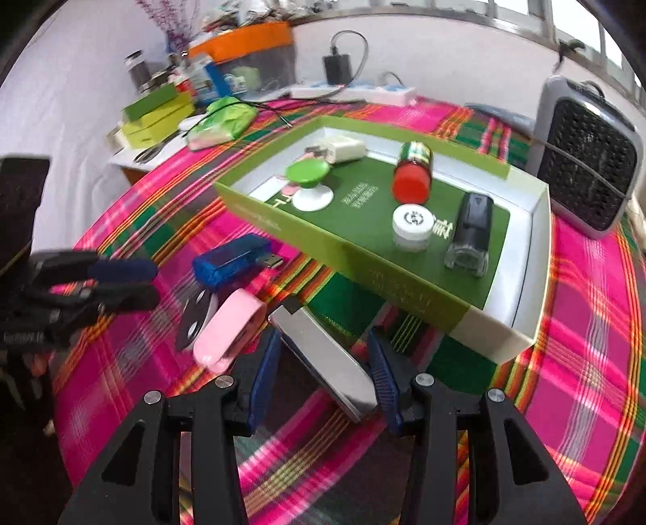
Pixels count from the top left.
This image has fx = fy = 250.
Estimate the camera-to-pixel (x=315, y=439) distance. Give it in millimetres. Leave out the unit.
99
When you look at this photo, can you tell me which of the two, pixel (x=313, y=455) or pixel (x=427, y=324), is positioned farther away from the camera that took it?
pixel (x=427, y=324)
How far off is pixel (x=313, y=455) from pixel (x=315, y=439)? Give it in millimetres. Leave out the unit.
9
